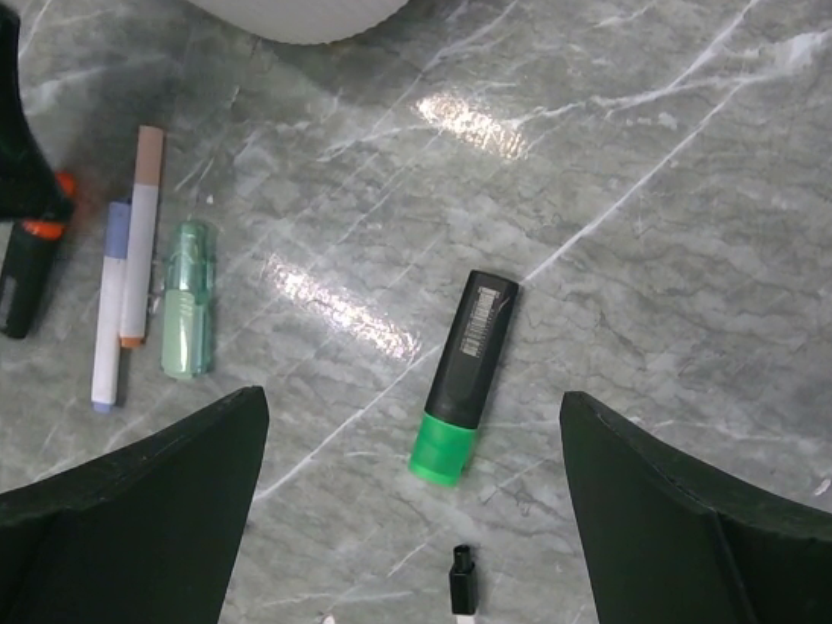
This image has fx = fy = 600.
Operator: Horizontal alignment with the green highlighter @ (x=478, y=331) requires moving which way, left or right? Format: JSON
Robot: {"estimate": "right"}
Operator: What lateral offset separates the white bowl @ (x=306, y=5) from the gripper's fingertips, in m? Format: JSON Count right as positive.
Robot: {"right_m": -0.043}
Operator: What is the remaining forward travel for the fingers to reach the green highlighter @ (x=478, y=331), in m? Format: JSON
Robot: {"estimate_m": 0.097}
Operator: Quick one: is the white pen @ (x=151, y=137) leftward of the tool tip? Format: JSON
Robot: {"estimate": true}
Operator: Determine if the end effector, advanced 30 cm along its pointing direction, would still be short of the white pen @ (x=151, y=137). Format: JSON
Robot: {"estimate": false}
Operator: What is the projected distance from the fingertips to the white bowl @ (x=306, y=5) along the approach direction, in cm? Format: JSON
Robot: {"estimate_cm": 15.7}
